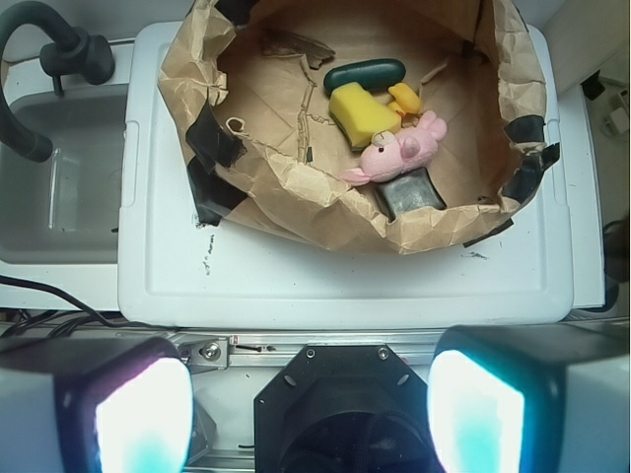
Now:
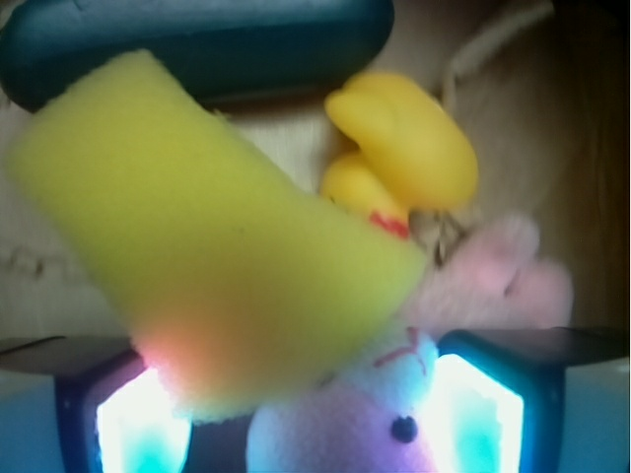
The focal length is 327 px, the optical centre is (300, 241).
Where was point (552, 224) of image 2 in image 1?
[460, 120]
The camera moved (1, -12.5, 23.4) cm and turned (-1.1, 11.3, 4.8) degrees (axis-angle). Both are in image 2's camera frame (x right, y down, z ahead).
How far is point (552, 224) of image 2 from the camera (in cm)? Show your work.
Match in image 1: (460, 120)
Lens distortion: too large to triangulate
Depth: about 8.5 cm
